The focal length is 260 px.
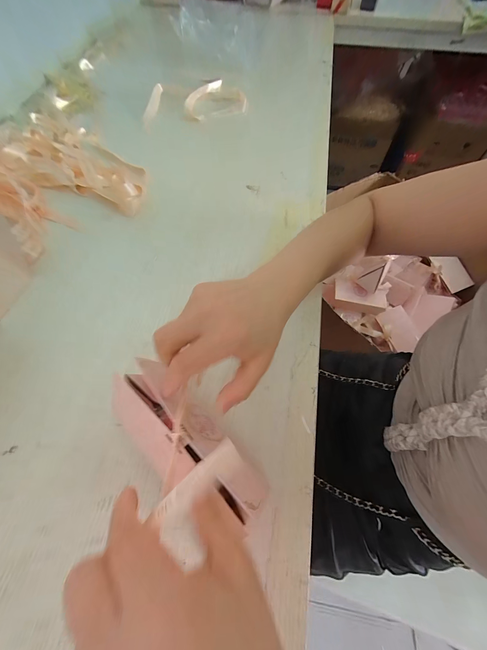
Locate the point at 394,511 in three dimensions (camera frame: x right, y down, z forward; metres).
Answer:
(0.197, 0.243, 0.336)

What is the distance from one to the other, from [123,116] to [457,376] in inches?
34.18

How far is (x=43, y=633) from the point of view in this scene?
0.674 ft

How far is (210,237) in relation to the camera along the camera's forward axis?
41.9cm

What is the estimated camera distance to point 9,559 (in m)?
0.228

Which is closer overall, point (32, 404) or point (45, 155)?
point (32, 404)

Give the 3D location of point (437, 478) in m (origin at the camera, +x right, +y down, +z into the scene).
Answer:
(0.172, 0.135, 0.227)

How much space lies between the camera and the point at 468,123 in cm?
106.1

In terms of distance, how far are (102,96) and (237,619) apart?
3.101 feet

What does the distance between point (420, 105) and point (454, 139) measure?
0.212 m

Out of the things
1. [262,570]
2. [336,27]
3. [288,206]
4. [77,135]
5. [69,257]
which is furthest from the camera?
[336,27]

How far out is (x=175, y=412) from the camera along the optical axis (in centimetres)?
20.3

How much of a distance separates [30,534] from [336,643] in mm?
1008

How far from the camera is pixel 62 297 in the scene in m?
0.355

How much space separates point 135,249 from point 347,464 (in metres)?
0.445

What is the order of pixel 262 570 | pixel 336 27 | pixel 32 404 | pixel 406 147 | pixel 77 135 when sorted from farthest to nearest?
pixel 406 147, pixel 336 27, pixel 77 135, pixel 32 404, pixel 262 570

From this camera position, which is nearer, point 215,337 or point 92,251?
point 215,337

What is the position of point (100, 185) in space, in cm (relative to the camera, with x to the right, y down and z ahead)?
(-24.8, -24.1, 44.6)

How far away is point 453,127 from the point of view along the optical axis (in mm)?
1077

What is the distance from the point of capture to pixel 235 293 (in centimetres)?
21.0

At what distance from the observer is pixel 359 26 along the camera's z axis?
88.3 cm

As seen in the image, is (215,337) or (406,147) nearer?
(215,337)

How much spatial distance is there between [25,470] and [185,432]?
0.195 meters
